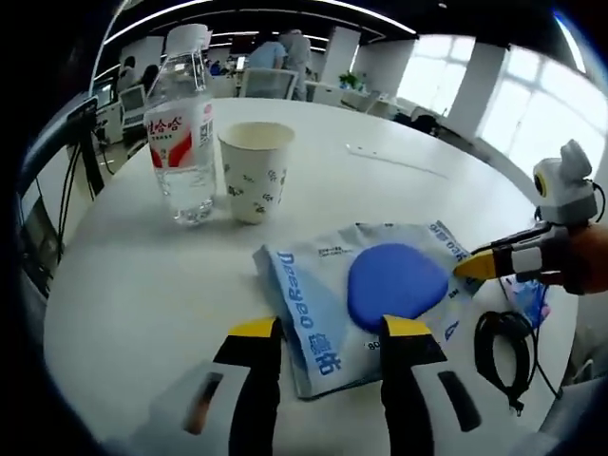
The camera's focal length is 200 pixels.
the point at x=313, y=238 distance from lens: 178 millimetres.
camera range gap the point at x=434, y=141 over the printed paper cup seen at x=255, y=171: 692 millimetres.
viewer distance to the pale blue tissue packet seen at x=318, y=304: 132 millimetres.
